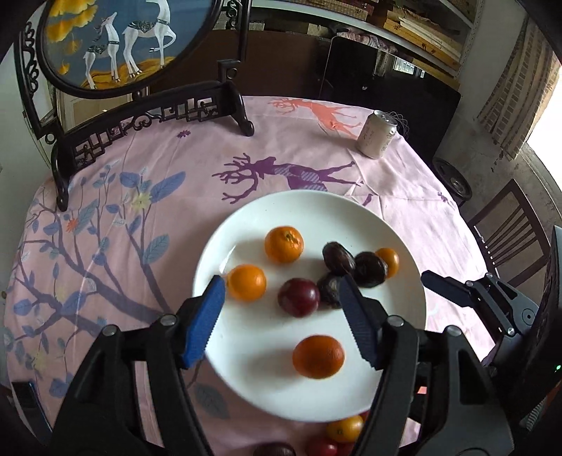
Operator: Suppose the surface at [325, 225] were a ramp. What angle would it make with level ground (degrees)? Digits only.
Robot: 23
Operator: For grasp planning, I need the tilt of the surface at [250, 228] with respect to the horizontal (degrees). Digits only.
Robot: 38
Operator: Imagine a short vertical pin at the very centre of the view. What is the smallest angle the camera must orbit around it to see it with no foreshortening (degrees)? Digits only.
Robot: 55
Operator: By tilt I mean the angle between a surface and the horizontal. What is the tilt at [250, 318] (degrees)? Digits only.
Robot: 5
